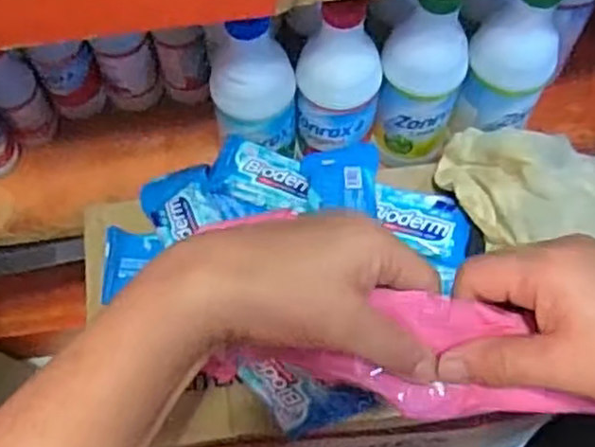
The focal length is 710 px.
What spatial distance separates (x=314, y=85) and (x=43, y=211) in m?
0.290

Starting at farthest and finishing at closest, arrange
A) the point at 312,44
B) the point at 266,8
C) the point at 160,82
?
the point at 160,82 > the point at 312,44 > the point at 266,8

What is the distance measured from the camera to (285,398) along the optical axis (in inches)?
18.51

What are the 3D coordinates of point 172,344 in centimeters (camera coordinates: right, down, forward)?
(-5.1, 4.9, 29.2)

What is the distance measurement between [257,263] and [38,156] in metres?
0.448

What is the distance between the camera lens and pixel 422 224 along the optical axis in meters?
0.544

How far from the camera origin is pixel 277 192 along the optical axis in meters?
0.537

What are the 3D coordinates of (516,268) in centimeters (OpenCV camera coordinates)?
(9.4, 1.9, 31.2)

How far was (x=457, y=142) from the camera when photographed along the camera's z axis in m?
0.575

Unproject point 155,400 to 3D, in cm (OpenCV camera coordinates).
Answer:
(-5.9, 7.3, 29.6)

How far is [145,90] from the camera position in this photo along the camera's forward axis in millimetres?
668

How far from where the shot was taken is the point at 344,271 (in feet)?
1.009

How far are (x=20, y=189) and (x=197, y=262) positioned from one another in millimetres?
424

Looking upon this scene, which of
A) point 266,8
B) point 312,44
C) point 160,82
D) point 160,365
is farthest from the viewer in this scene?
point 160,82

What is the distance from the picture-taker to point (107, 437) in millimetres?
284

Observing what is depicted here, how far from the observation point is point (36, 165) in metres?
0.670

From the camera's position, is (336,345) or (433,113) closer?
(336,345)

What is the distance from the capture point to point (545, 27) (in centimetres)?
52.1

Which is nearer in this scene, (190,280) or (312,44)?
(190,280)

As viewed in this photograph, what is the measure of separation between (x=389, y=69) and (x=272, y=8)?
167 mm

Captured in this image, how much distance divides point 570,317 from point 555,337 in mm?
11

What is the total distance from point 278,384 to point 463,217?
0.190 meters

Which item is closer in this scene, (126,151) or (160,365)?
(160,365)
